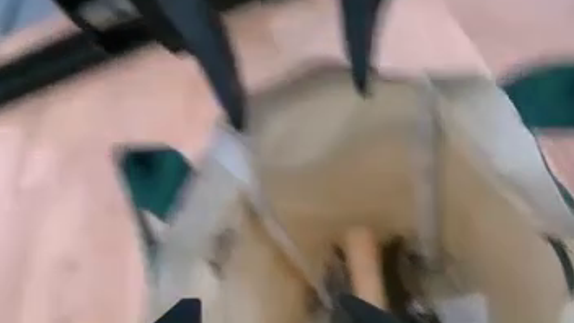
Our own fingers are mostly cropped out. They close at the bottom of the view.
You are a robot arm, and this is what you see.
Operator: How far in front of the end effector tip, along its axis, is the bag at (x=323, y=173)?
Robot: approx. 6.0 in
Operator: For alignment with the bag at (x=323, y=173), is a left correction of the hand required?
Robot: no
